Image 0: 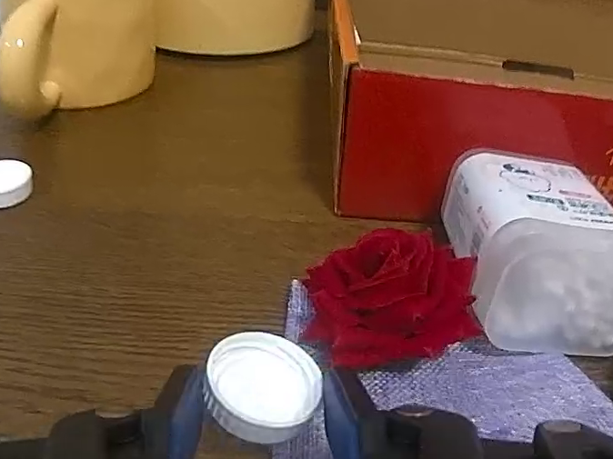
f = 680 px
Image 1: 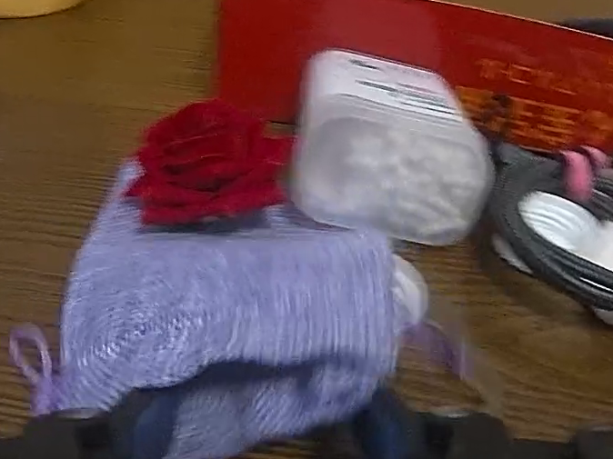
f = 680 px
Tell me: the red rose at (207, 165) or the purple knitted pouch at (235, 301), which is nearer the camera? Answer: the purple knitted pouch
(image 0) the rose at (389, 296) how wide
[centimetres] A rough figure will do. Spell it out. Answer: five centimetres
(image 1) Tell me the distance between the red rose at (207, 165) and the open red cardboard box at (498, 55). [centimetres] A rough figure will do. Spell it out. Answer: fifteen centimetres
